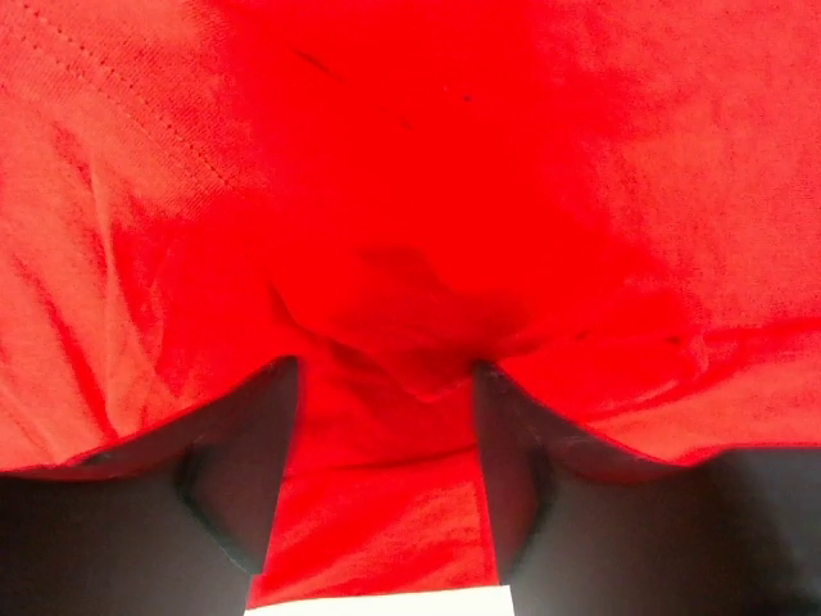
the spread t-shirt at x=386, y=193 ahead of fingertips along the approach axis:
1 inch.
